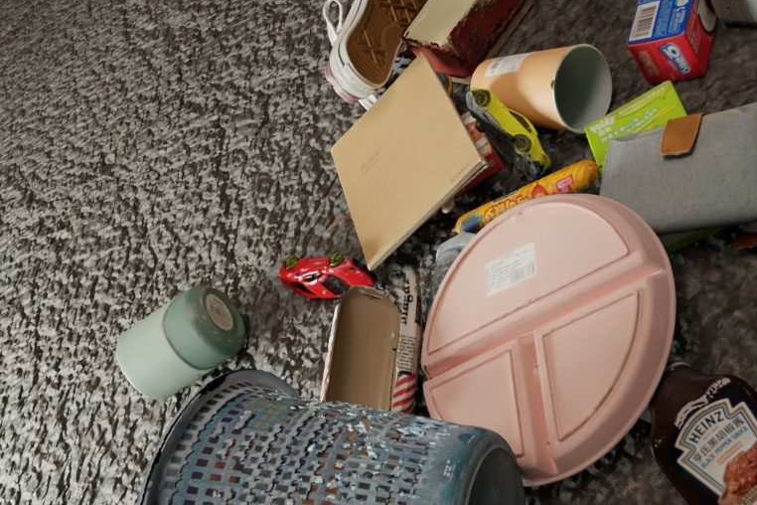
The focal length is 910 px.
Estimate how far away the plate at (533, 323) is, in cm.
68.0
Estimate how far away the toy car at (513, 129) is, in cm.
83.4
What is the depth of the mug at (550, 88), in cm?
85.0
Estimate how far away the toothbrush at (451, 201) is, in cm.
88.4
